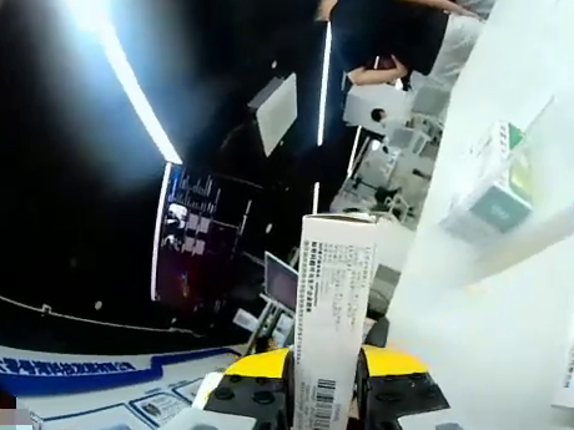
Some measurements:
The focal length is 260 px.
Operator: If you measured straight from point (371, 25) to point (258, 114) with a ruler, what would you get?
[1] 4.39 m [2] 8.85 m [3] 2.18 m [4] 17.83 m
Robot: 3
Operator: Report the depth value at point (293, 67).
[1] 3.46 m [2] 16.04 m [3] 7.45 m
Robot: 1
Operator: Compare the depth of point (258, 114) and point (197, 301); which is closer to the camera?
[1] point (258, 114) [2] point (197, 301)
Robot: 2
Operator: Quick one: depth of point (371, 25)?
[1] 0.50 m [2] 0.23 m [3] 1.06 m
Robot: 3
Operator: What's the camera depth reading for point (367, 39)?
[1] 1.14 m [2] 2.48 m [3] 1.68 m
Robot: 1
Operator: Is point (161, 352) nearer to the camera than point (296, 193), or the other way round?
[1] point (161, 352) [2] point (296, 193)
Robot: 1
